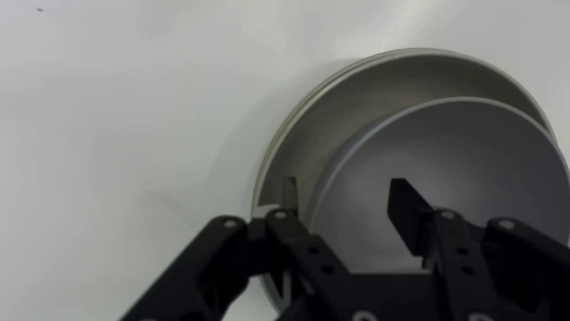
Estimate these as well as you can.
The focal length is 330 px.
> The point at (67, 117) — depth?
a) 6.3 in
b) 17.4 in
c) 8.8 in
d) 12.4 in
c
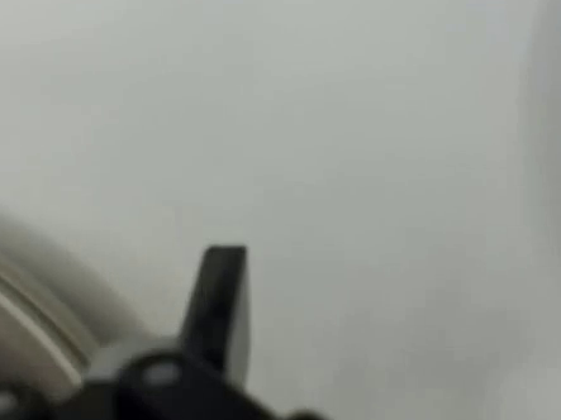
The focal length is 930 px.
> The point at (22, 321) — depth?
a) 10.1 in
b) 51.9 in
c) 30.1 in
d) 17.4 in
a
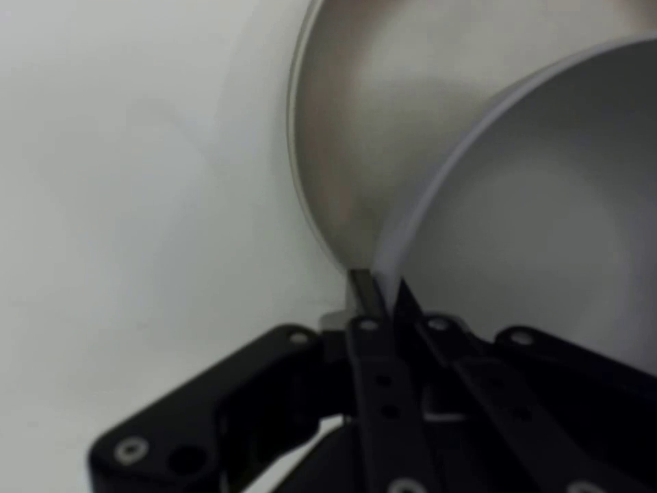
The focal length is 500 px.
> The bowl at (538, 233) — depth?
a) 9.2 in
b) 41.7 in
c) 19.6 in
a
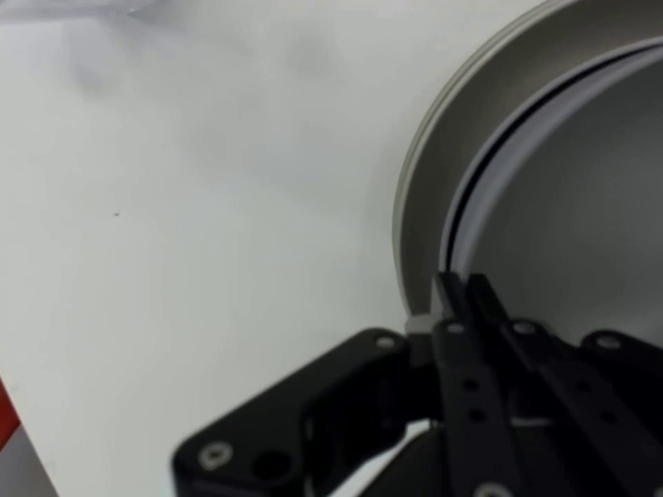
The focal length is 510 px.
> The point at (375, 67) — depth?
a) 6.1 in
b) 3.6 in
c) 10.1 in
c
